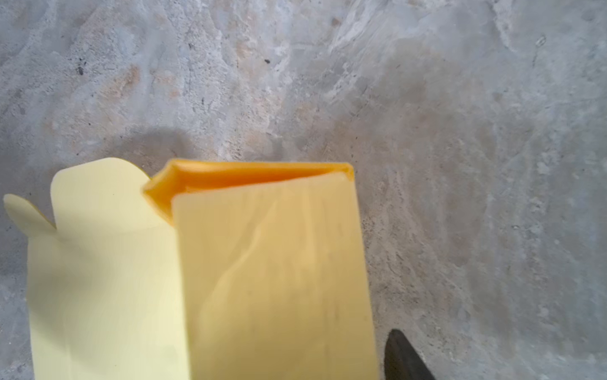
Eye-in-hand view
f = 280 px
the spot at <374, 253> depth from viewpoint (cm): 14
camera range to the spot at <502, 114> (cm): 13
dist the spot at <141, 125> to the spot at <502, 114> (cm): 21
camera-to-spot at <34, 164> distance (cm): 22
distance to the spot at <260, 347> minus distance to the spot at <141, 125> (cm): -12
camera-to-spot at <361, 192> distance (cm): 15
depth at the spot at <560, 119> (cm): 12
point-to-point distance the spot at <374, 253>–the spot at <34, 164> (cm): 25
